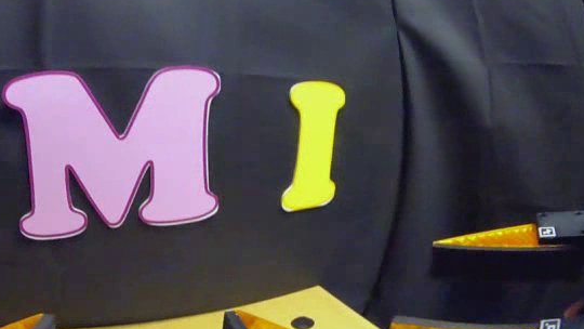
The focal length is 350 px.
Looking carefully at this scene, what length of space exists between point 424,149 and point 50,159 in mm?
670

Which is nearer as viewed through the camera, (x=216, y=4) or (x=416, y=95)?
(x=216, y=4)

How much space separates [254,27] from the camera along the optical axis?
0.524 m

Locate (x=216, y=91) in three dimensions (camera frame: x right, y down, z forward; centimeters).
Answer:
(-10.8, -12.4, 50.1)

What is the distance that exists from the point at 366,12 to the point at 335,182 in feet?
1.273

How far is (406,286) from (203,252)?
48.6 cm

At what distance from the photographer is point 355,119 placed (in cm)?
67.2

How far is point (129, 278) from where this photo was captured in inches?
19.70

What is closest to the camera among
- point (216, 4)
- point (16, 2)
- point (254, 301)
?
point (16, 2)

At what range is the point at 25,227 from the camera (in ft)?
1.228

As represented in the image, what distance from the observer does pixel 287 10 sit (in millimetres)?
555

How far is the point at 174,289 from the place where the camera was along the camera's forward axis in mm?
550

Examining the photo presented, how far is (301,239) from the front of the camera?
67.1 cm

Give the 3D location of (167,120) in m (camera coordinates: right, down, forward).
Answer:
(-0.176, -0.072, 0.467)

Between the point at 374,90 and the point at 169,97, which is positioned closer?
the point at 169,97

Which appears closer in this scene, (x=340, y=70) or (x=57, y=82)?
(x=57, y=82)

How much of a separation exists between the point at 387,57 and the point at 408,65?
0.047 metres

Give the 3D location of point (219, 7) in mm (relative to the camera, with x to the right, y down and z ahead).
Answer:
(-92, -278, 485)

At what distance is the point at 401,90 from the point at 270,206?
0.397 m

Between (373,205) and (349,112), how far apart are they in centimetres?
22.5

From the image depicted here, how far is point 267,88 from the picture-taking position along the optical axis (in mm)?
559

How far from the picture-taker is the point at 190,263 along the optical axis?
554 mm

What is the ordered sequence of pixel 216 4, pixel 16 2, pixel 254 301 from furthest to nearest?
pixel 254 301 → pixel 216 4 → pixel 16 2
